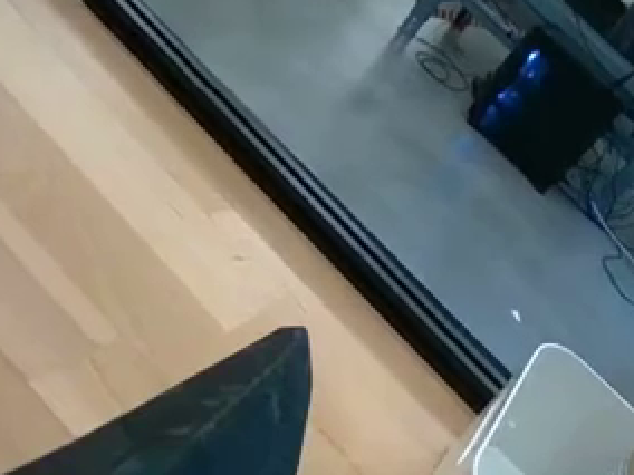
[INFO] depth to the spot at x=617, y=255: 2.82 metres
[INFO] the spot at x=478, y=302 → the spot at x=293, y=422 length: 2.07 metres
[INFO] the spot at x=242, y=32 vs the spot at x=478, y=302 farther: the spot at x=242, y=32
